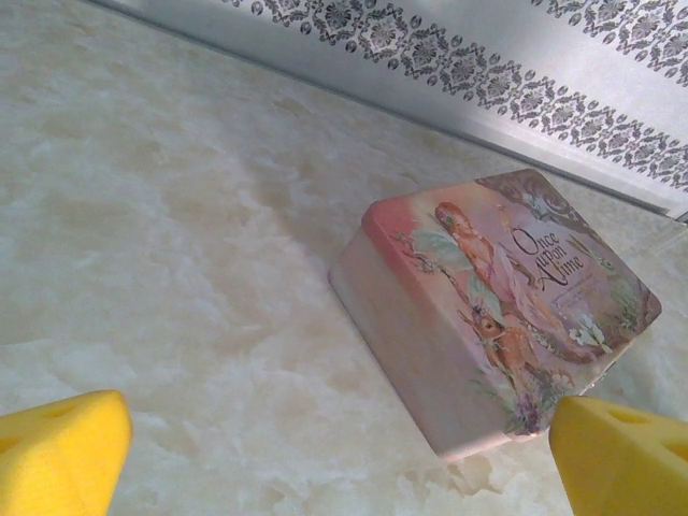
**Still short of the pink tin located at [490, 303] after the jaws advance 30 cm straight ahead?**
No.

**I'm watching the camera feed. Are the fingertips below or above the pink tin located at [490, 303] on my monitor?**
Below.

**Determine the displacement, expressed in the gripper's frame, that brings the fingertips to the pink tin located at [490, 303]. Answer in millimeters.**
Right: 102 mm, then down: 79 mm, then forward: 175 mm.

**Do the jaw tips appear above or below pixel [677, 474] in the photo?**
Above.

